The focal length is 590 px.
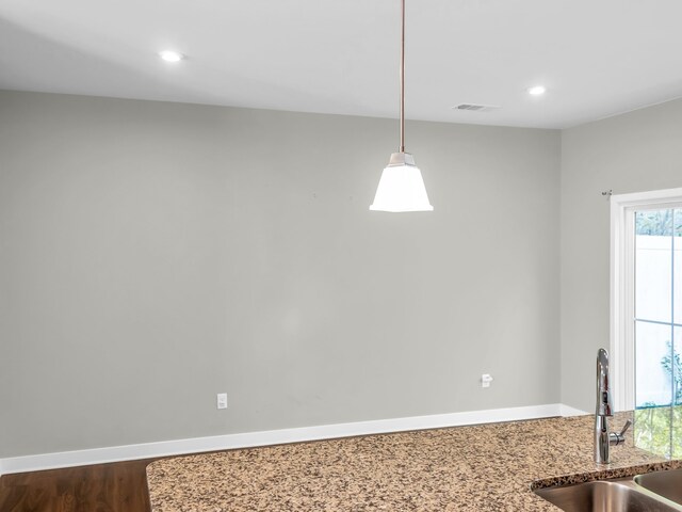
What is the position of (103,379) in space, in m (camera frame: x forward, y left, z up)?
(4.18, 1.69, -0.88)

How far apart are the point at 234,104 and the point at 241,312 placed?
157 cm

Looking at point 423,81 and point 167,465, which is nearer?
point 167,465

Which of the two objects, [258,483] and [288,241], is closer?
[258,483]

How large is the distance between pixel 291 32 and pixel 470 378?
11.2 ft

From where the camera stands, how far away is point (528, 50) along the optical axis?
315 centimetres

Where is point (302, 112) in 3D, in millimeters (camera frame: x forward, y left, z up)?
(4641, 308, 1133)

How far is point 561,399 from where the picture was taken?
213 inches

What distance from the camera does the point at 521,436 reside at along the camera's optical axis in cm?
199

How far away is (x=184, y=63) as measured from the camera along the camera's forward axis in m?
3.39

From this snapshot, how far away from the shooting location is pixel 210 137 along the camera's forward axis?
4.42m

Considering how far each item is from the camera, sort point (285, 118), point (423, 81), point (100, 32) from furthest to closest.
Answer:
1. point (285, 118)
2. point (423, 81)
3. point (100, 32)

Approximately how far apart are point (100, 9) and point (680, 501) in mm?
2920

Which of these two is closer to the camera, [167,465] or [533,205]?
[167,465]

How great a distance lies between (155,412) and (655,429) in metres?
3.36

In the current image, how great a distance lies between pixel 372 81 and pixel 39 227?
8.12ft

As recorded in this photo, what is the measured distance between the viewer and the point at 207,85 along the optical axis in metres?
3.87

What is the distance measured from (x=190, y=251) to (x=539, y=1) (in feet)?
9.58

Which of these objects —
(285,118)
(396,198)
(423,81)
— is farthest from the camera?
(285,118)

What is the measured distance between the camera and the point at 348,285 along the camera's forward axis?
4.78 metres

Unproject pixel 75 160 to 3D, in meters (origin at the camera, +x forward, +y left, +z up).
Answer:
(4.12, 1.87, 0.67)

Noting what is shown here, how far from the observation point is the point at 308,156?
15.3ft

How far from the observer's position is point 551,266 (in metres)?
5.37
